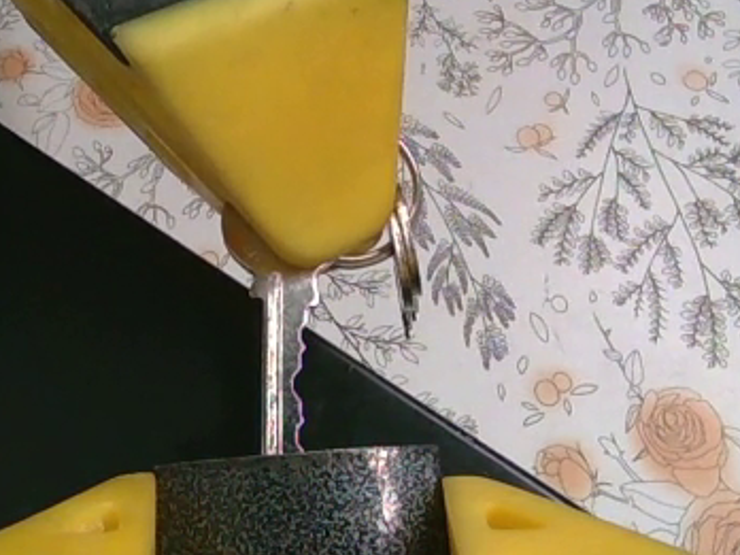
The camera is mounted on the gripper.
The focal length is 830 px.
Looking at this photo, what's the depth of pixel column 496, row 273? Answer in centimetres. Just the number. 30.4
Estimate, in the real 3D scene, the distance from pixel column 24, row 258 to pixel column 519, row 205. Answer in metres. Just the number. 0.223
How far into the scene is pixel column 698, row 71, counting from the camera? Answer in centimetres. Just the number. 33.2
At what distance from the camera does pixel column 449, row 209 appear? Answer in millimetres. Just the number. 315
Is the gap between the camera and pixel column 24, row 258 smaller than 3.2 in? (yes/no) No
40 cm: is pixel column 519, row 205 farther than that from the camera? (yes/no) No
